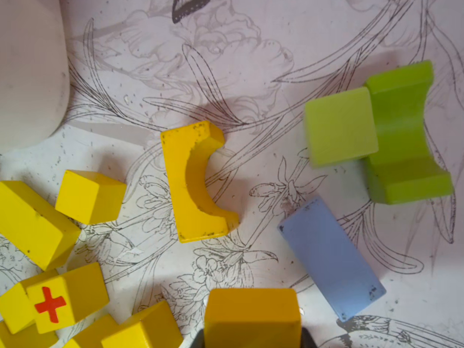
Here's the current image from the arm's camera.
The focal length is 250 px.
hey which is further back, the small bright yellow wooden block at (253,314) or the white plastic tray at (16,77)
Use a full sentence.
When the small bright yellow wooden block at (253,314) and the white plastic tray at (16,77) are compared by camera distance, the farther is the white plastic tray.
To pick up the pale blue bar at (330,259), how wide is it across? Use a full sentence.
A gripper closing on the pale blue bar at (330,259) needs an opening of about 2.9 cm.
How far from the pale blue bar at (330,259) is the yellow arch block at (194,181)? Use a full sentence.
The Euclidean distance from the yellow arch block at (194,181) to the pale blue bar at (330,259) measures 8.7 cm.
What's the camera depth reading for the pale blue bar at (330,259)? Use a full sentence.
The pale blue bar at (330,259) has a depth from the camera of 13.8 cm.
